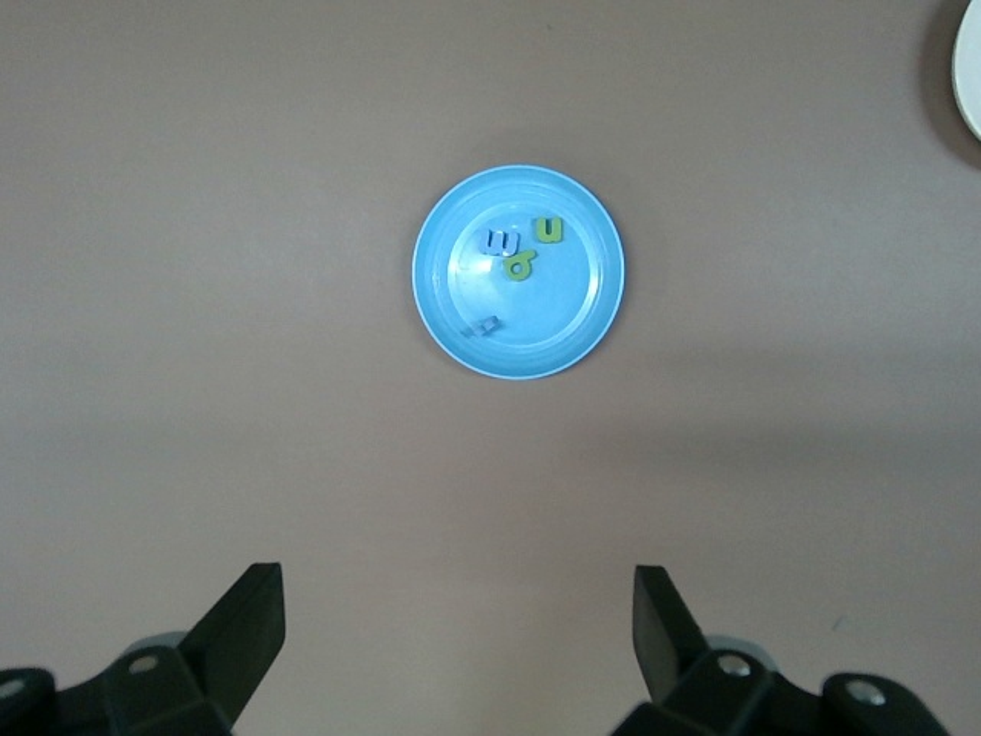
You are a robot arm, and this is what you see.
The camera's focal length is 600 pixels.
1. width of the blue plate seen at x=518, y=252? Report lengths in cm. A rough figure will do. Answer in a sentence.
Width-wise, the blue plate seen at x=518, y=252 comes in at 20cm.
